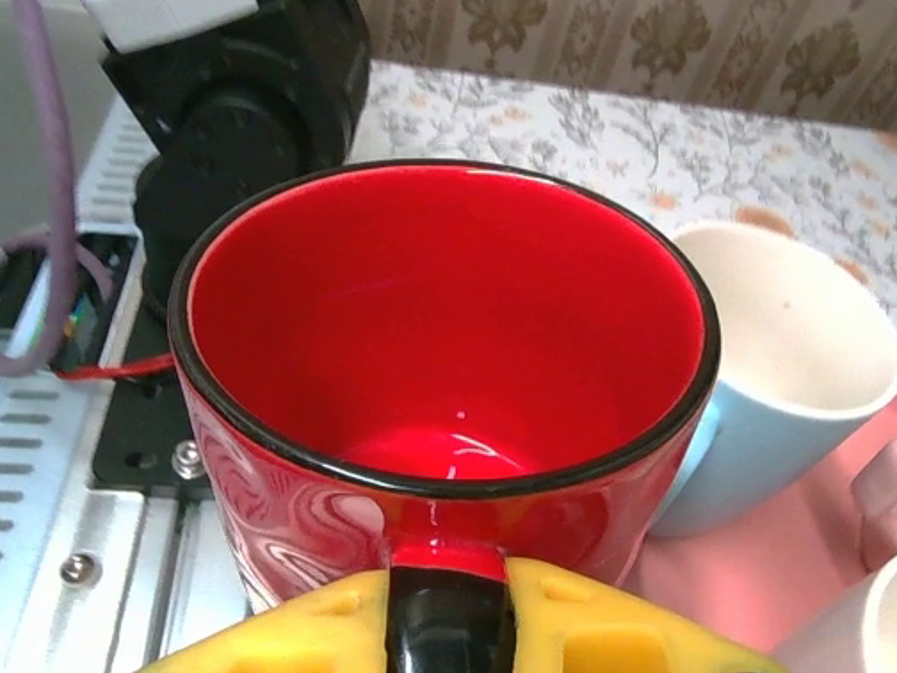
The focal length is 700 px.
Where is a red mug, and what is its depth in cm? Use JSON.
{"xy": [449, 364], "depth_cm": 17.0}
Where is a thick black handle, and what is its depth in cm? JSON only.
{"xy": [452, 631], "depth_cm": 7.3}
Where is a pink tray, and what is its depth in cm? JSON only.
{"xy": [753, 577], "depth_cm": 26.8}
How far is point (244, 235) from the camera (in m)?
0.126
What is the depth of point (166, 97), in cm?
20.9
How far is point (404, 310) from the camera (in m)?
0.160
